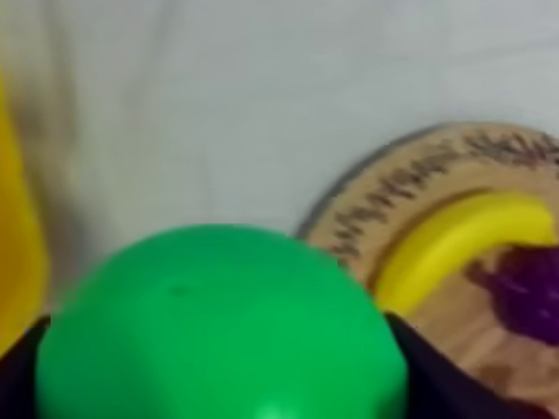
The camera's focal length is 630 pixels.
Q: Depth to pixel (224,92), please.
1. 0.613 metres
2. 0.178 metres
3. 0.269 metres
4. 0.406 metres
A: 4. 0.406 metres
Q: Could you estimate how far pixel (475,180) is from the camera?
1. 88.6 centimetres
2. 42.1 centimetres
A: 2. 42.1 centimetres
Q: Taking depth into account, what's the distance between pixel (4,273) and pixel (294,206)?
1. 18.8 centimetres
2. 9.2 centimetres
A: 1. 18.8 centimetres
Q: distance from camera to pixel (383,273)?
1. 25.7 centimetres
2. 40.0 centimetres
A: 2. 40.0 centimetres
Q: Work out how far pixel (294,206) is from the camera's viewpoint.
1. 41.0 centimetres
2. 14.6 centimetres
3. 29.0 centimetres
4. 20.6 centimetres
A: 1. 41.0 centimetres
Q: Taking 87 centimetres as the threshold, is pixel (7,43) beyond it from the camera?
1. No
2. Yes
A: 1. No
